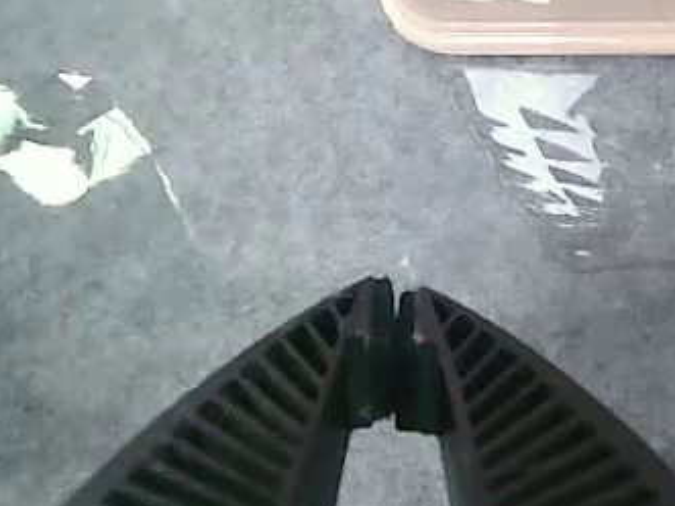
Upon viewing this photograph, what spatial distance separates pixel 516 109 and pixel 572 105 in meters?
0.011

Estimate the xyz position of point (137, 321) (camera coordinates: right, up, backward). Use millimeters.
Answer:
(-40, -13, -198)

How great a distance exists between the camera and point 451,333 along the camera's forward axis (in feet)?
0.406

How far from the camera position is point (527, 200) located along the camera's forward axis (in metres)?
0.173

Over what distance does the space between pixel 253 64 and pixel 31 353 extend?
0.248 feet

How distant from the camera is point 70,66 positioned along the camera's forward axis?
22.2 cm

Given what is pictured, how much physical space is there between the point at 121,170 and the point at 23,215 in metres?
0.024

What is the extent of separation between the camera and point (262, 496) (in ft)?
0.311

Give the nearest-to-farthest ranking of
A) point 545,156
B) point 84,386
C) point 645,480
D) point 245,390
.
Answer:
point 645,480 → point 245,390 → point 545,156 → point 84,386

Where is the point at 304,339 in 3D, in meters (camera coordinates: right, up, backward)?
(-0.004, -0.011, -0.124)

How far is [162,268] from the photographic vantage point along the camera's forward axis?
199 millimetres

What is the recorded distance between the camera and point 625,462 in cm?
9.2

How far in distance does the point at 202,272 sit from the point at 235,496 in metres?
0.103

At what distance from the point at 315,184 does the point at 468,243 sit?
3.5cm

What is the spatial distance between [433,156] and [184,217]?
0.180 feet

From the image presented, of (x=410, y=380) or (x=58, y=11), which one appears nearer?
(x=410, y=380)

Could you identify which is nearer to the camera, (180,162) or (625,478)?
(625,478)

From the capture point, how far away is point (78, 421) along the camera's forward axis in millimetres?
196

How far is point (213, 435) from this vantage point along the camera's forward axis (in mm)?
101

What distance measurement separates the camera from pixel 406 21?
7.28 inches

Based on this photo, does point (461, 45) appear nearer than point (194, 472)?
No

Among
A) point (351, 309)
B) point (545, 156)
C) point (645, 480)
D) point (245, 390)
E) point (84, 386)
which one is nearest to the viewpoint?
point (645, 480)

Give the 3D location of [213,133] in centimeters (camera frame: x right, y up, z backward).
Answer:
(-2.7, 2.6, -20.3)
